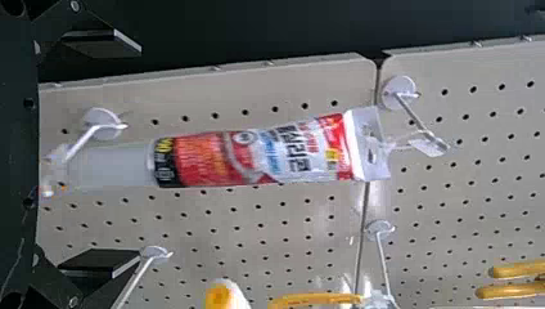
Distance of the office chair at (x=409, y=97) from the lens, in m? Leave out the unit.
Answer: not in the image
depth from camera for the spot at pixel (x=85, y=183)
Measure in m. Leave out the unit.
Answer: 0.183
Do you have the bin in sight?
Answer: no
What's the distance between the pegboard at (x=256, y=245) and the spot at pixel (x=142, y=200), in m? Leave out the unit.
Answer: 0.147
Find the distance between the red-and-white tube at (x=256, y=155) and the camera. Measure in m. Leave out the unit.
Answer: 0.175
white hook visible?
Answer: yes
